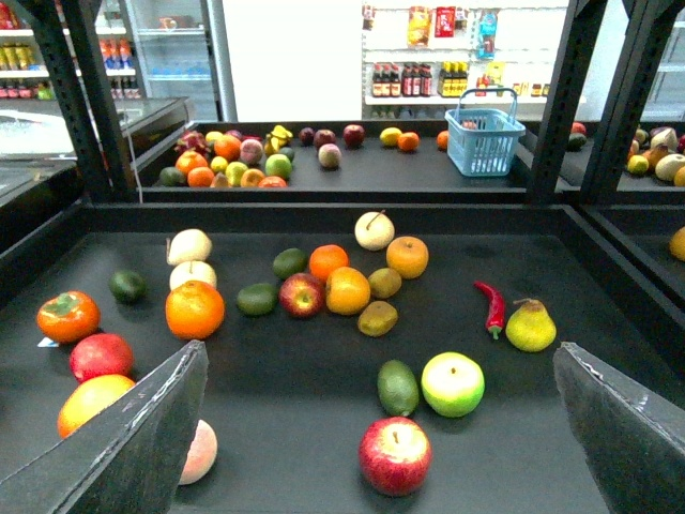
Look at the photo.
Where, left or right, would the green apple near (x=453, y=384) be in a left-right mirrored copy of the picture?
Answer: left
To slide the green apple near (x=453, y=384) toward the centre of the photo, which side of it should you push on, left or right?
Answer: right
